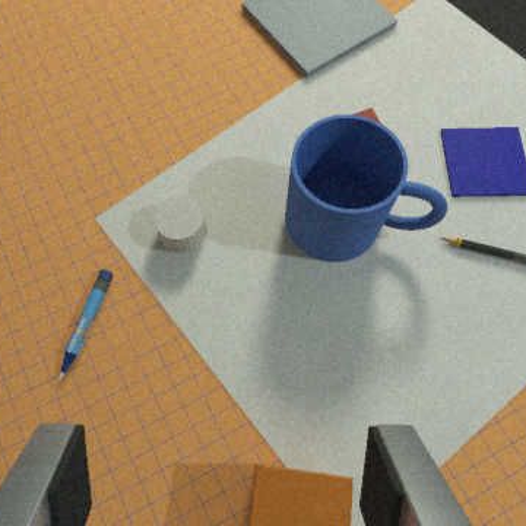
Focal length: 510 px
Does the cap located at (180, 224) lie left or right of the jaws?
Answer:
Looks like left.
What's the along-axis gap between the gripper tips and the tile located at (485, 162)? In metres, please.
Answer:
0.342 metres from the fingertips.
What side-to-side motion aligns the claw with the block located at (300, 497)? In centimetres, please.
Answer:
It's 4.0 centimetres to the right.
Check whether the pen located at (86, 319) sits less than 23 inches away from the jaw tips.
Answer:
Yes
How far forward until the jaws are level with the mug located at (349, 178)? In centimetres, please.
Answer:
Approximately 33.2 centimetres.
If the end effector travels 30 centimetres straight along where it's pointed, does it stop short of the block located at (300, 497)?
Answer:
No
